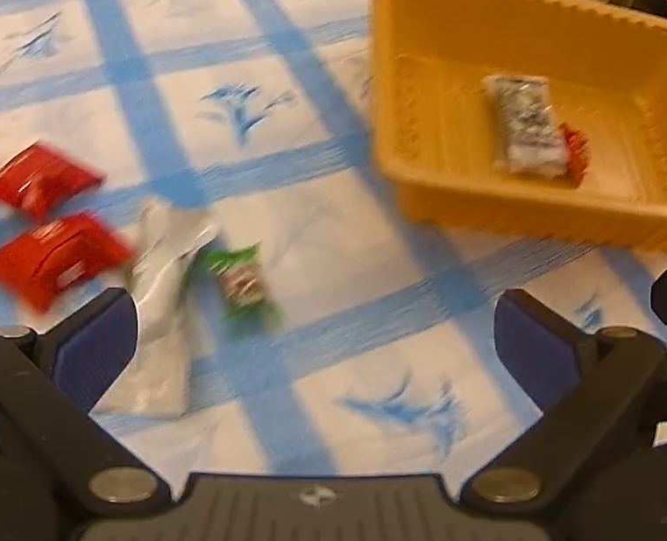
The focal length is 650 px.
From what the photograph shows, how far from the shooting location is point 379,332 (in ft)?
1.120

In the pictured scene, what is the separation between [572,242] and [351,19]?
0.802 feet

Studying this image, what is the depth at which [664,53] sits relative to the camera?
1.526ft

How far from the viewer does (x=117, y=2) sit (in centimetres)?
45.4

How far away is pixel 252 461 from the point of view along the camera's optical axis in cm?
29.2

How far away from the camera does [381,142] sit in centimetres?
32.2

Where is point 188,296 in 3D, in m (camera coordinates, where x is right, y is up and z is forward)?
(-0.074, -0.014, 0.333)

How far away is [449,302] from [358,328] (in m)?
0.055

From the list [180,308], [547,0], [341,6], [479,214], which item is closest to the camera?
[180,308]

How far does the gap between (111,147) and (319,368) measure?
7.20 inches

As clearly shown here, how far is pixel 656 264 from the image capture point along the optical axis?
1.308ft

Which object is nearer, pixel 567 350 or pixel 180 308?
pixel 567 350

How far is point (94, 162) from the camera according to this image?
368 millimetres

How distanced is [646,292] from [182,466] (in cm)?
29.0

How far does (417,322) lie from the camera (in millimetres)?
348

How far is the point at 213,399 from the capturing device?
1.003ft

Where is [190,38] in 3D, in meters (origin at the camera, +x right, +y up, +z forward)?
(-0.104, 0.165, 0.442)

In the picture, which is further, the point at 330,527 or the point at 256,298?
the point at 256,298

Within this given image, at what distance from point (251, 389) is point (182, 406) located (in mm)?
36

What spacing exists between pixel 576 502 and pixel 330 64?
42.5cm

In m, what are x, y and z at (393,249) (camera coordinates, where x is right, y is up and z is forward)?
(0.034, 0.011, 0.371)

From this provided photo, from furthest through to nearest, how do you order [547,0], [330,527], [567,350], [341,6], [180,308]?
[341,6], [547,0], [180,308], [567,350], [330,527]
